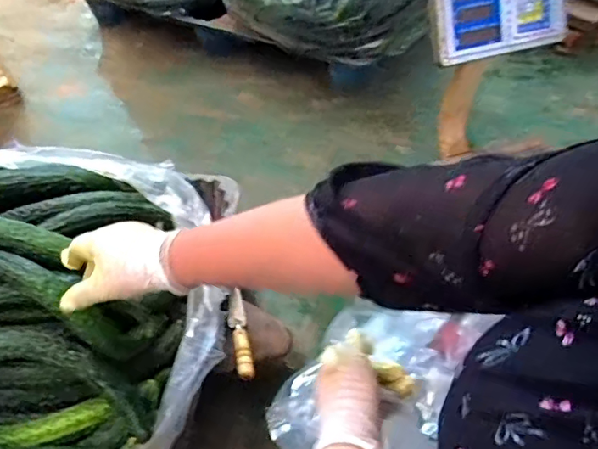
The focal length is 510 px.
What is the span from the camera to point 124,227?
490 mm

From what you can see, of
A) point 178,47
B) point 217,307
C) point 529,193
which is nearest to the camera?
point 529,193

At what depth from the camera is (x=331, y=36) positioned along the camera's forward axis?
1186 mm

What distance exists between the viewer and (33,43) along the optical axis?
1596 millimetres

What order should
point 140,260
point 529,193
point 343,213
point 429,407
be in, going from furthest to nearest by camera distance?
point 429,407 > point 140,260 > point 343,213 > point 529,193

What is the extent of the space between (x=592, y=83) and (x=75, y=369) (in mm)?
1458

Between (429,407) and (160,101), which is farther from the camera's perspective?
(160,101)

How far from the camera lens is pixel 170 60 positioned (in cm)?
144.8

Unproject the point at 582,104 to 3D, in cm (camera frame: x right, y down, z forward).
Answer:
(67.8, -28.7, 137.6)

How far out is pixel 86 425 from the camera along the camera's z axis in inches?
20.36

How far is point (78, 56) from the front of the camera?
1.489 m

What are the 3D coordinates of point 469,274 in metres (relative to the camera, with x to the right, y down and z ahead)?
(0.098, 0.031, 0.316)

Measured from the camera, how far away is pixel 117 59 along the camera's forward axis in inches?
56.71

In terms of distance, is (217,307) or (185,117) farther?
(185,117)

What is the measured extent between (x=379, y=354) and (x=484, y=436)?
63.4 cm

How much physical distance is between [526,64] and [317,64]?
56.0 centimetres

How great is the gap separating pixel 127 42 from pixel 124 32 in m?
0.052

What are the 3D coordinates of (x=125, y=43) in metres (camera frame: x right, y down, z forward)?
(-0.525, -0.540, 1.490)

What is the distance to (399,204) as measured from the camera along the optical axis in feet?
1.172

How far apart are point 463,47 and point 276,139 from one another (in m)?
0.421

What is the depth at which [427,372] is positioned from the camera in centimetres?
84.8

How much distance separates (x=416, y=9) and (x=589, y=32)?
61.4cm
